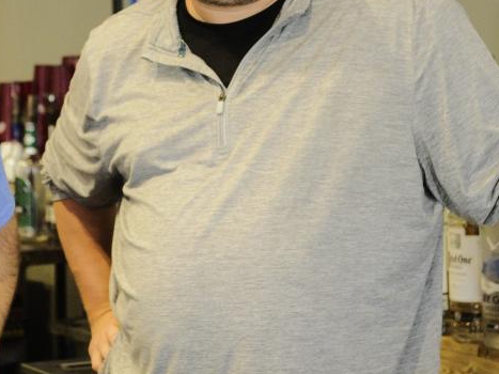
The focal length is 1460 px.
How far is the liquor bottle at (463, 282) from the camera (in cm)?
260.7
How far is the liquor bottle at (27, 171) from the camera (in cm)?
398.8
